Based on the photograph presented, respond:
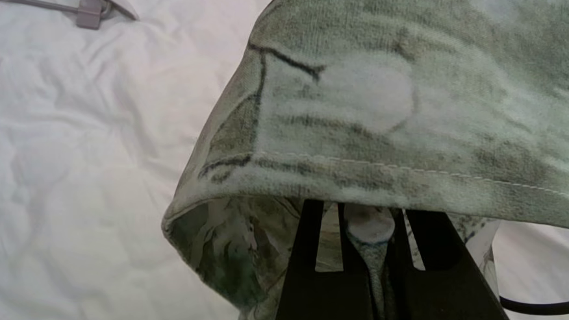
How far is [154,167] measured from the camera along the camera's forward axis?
0.46 m

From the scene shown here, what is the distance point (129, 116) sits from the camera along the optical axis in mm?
499

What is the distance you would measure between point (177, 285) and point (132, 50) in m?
0.33

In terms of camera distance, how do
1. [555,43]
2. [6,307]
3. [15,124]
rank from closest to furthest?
1. [555,43]
2. [6,307]
3. [15,124]

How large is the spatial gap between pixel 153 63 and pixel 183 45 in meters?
0.05

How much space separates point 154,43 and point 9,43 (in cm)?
17.7

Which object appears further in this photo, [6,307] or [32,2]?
[32,2]

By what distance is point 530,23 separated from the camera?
82mm

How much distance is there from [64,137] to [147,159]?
0.310 ft

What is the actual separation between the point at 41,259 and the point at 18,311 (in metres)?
0.04

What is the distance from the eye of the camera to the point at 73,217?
413 mm

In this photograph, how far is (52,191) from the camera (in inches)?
16.86

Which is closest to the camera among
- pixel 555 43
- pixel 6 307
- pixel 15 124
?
pixel 555 43

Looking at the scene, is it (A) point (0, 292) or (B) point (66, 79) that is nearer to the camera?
(A) point (0, 292)

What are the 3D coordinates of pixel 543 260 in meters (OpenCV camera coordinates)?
(0.285, 0.111, 0.438)

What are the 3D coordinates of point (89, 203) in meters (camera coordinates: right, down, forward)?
(-0.187, 0.042, 0.423)

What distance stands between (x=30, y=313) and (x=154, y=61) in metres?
0.33

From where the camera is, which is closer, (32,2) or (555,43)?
(555,43)

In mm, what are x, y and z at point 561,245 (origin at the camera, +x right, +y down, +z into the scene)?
(316, 97, 452)

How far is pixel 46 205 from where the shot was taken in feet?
1.37

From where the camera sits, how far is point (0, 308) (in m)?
0.36

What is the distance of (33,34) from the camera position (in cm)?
58.4

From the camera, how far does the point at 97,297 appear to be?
372 millimetres
